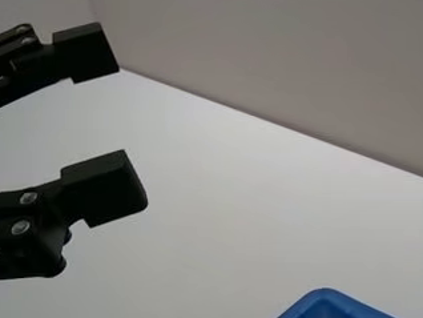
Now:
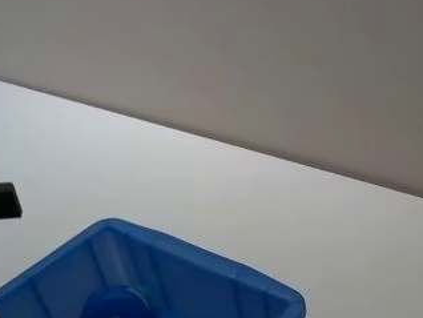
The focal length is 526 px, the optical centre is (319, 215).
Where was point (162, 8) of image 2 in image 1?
[368, 21]
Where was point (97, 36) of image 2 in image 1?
[286, 48]
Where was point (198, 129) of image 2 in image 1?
[389, 157]
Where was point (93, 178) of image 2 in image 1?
[277, 209]
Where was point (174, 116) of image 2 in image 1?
[362, 140]
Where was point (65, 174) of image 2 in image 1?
[247, 201]
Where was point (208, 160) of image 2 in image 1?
[404, 197]
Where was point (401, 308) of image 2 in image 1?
out of view
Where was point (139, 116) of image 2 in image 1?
[320, 136]
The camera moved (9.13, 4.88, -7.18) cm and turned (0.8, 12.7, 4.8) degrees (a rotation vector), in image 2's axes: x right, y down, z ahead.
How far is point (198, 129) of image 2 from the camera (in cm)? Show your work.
Same point in image 1: (389, 157)
Lens distortion: small
Corrected for the turn = (389, 157) rotated by (-0.8, -12.7, -4.8) degrees = (267, 164)
Parallax in x = 267 − 198 = 69 px
Pixels from centre = 267 − 319 = -52 px
Depth = (focal length × move right − pixels from centre × move ahead) ÷ parallax = (526 × 9.13 − (-52) × (-7.18)) ÷ 69 = (4802.38 − 373.36) ÷ 69 = 4429.02 ÷ 69 = 64.2 cm
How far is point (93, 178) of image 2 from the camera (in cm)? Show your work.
Same point in image 1: (277, 209)
Lens distortion: small
Corrected for the turn = (277, 209) rotated by (-0.8, -12.7, -4.8) degrees = (156, 225)
Parallax in x = 156 − 93 = 63 px
Pixels from centre = 156 − 319 = -163 px
Depth = (focal length × move right − pixels from centre × move ahead) ÷ parallax = (526 × 9.13 − (-163) × (-7.18)) ÷ 63 = (4802.38 − 1170.34) ÷ 63 = 3632.04 ÷ 63 = 57.7 cm
